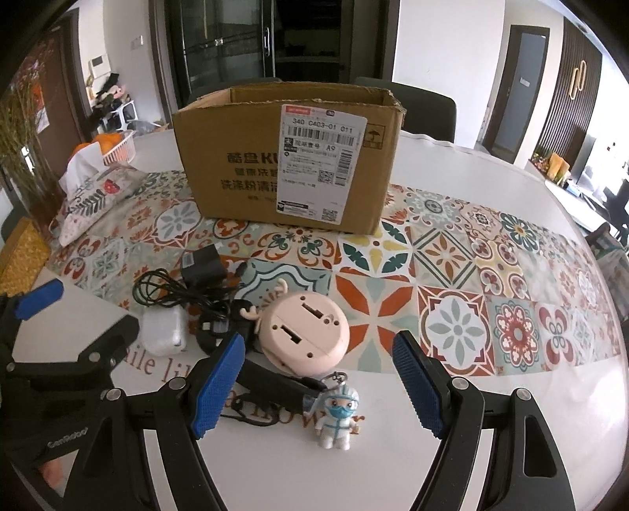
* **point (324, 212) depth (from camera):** 10.4 inches.
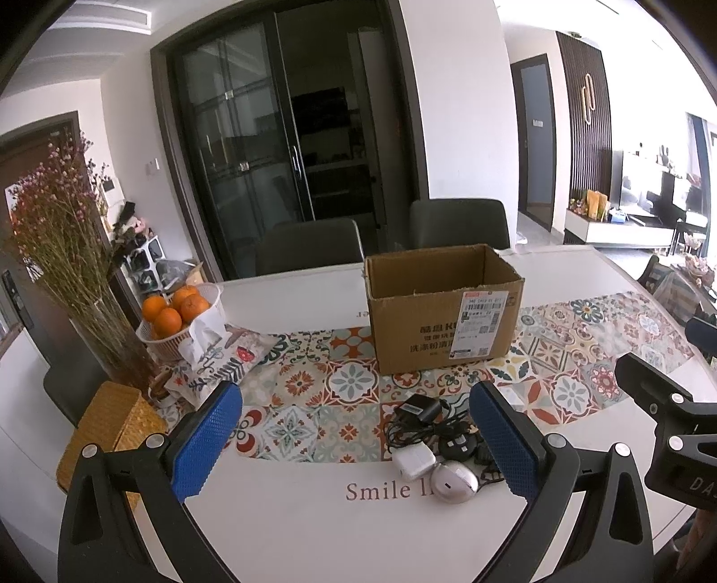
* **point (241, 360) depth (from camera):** 18.8 inches.
